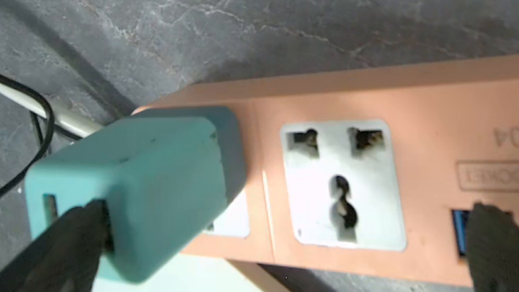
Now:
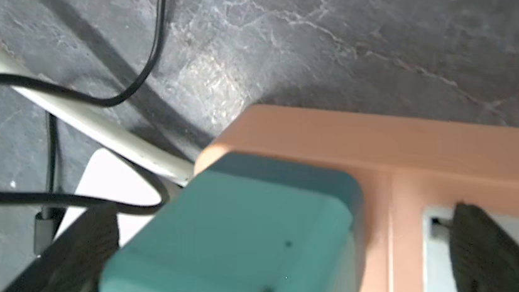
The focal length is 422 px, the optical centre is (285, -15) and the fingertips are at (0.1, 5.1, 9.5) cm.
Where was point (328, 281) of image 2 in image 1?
[190, 171]
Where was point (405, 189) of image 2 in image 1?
[265, 114]
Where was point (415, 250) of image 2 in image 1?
[278, 163]
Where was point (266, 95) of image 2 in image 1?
[196, 77]
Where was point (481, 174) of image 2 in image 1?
[314, 92]
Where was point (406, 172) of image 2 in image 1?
[264, 100]
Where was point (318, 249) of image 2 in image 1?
[180, 145]
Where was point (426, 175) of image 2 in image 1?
[278, 100]
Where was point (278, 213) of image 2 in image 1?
[155, 127]
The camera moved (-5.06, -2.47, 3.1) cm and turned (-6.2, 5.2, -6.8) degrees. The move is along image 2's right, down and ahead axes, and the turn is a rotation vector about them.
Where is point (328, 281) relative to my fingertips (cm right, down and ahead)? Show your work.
In image 1: (190, 171)
Lens distortion: small
With the camera's turn undone = (190, 171) rotated by (6.2, -5.2, 6.8) degrees = (135, 109)
Shift in x = 135 - 328 = -193 px
Pixels from centre = 135 - 285 = -150 px
Depth = (focal length * move right - pixels from centre * move ahead) / shift = (422 * (-5.06) - (-150) * 3.1) / (-193) = (-2135.32 - (-465)) / (-193) = -1670.32 / (-193) = 8.7 cm
Right of the camera ~ 0.9 cm
Down from the camera ~ 5.7 cm
Offset = (right, down, depth) - fingertips = (0.9, 5.7, 8.7) - (0.1, 5.1, 9.5) = (0.8, 0.6, -0.8) cm
Would the fingertips close on that exact spot? yes
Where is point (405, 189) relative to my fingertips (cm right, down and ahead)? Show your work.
In image 1: (265, 114)
Lens distortion: small
With the camera's turn undone = (265, 114) rotated by (6.2, -5.2, 6.8) degrees = (215, 61)
Shift in x = 215 - 405 = -190 px
Pixels from centre = 215 - 285 = -70 px
Depth = (focal length * move right - pixels from centre * move ahead) / shift = (422 * (-5.06) - (-70) * 3.1) / (-190) = (-2135.32 - (-217)) / (-190) = -1918.32 / (-190) = 10.1 cm
Right of the camera ~ 2.9 cm
Down from the camera ~ 4.5 cm
Offset = (right, down, depth) - fingertips = (2.9, 4.5, 10.1) - (0.1, 5.1, 9.5) = (2.8, -0.6, 0.6) cm
Would the fingertips close on that exact spot? maybe
